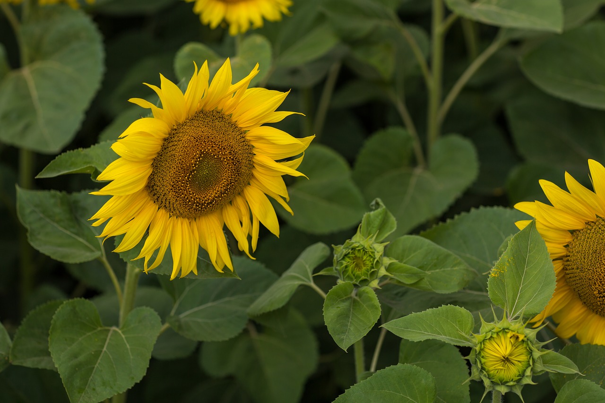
Query: If you measured straight from the sunflower at pixel [199, 171] to the sunflower center disc at pixel [200, 166] with a ruler, what would you get?
Result: 5mm
Query: What's the camera's distance to the sunflower bud at pixel [505, 356]?
Result: 727mm
Query: Is the sunflower at pixel [199, 171] in front of the green leaf at pixel [416, 181], as seen from the camera?
Result: yes
Query: what depth is point [600, 174] at
Result: 788mm
Query: Which is the more faraway one, the sunflower center disc at pixel [200, 166] or point [400, 183]?
Result: point [400, 183]
